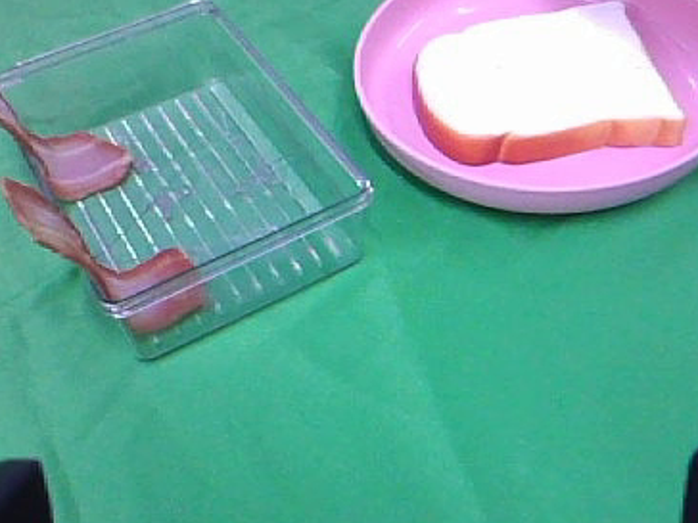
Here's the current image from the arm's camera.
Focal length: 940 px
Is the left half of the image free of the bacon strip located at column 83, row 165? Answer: No
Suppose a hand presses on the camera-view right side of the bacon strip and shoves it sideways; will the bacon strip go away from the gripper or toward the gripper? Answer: Away from the gripper
